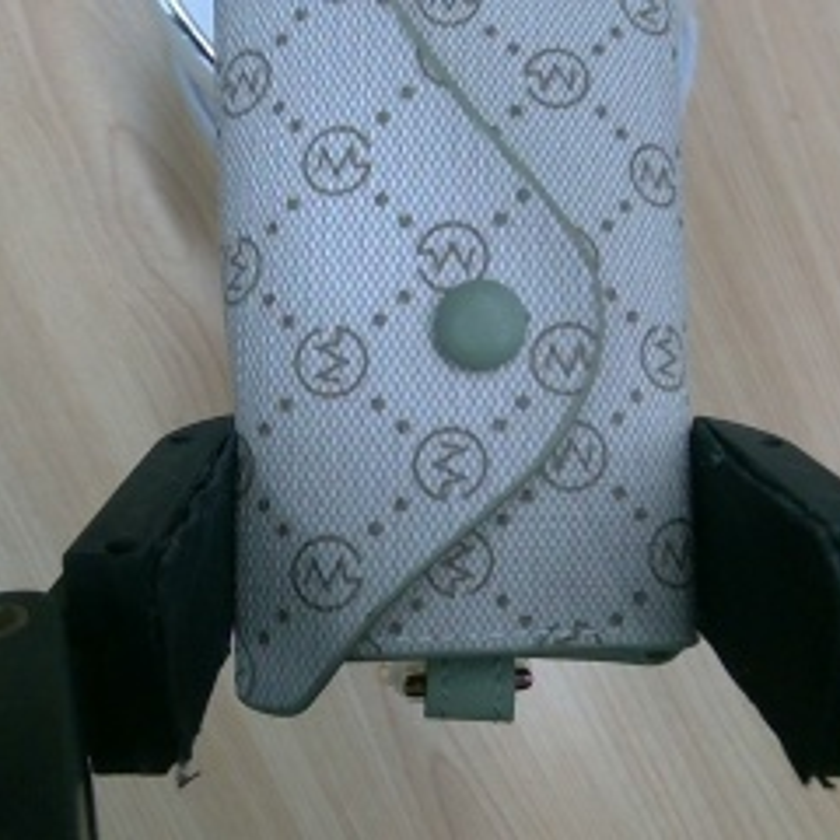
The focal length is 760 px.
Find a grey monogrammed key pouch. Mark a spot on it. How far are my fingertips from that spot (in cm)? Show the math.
Where the fingertips would meet: pixel (461, 463), depth: about 11.2 cm
Grey monogrammed key pouch: pixel (456, 330), depth: about 8.2 cm
Forward = object depth - fingertip depth = 8.2 - 11.2 = -3.0 cm
Right of the fingertips: about -0.3 cm
Down from the fingertips: about -1.6 cm
Distance = sqrt(forward^2 + right^2 + down^2) = sqrt((-3.0)^2 + (-0.3)^2 + (-1.6)^2) = 3.4 cm
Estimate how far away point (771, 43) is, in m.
0.271
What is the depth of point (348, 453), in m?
0.083
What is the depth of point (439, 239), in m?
0.083
